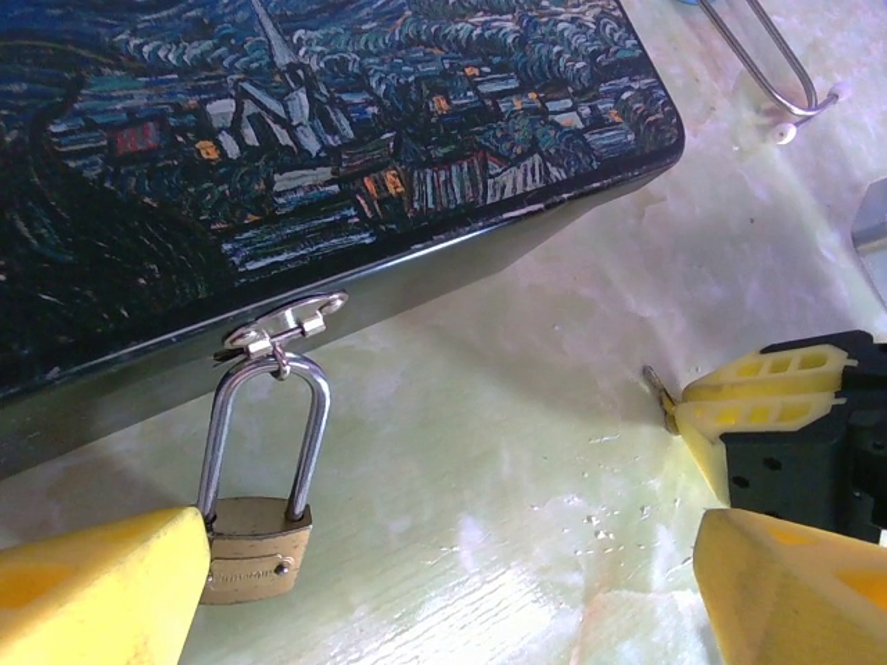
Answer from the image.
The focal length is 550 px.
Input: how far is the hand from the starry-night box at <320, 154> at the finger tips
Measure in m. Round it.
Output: 0.07 metres.
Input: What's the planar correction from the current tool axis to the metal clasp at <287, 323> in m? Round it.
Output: Left 0.03 metres / up 0.03 metres.
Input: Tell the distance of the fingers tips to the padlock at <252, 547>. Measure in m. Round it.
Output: 0.06 metres.
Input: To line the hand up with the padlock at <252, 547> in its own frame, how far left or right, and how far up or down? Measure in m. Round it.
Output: Left 0.05 metres / down 0.04 metres.
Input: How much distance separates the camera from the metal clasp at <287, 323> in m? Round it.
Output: 0.10 metres.
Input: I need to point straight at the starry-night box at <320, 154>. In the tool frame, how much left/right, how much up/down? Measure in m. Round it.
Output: Left 0.02 metres / up 0.05 metres.
